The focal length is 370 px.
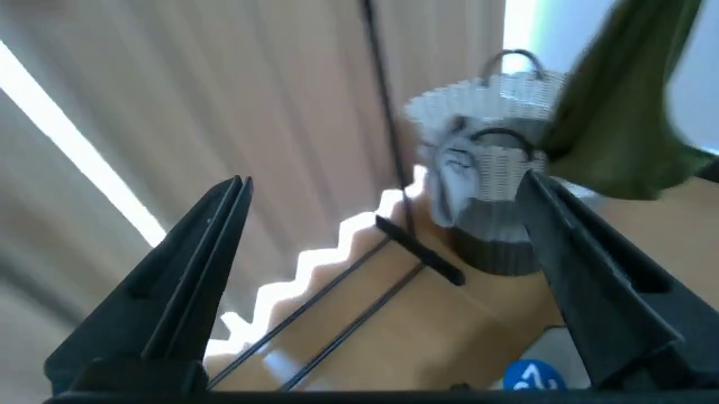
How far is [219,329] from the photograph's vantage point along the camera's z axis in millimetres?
1076

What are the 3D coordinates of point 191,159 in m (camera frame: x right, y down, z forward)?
(-0.360, -0.090, 0.810)

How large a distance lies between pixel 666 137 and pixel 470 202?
43.2 cm

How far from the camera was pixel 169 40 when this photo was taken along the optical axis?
0.687m

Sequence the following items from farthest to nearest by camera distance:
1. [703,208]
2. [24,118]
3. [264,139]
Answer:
[703,208]
[264,139]
[24,118]

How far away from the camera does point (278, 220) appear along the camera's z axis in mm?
1059

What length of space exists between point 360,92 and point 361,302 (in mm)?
616

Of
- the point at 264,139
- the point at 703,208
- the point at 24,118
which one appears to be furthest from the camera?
the point at 703,208

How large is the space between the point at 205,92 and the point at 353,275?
27.01 inches

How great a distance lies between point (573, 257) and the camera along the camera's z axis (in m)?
0.107

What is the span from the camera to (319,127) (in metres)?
1.012

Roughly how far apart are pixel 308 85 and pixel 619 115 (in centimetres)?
68.2

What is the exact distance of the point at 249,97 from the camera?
0.832 metres

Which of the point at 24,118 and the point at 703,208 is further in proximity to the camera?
the point at 703,208

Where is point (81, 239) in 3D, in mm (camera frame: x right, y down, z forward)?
(-571, 83, 763)

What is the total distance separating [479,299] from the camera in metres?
1.017

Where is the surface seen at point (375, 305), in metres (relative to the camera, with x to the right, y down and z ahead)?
(0.062, 0.308, 1.071)

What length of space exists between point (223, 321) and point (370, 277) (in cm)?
45.7

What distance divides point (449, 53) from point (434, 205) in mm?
647

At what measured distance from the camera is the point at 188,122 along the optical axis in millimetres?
758

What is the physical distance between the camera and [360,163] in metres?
1.175

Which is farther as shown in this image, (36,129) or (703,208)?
(703,208)
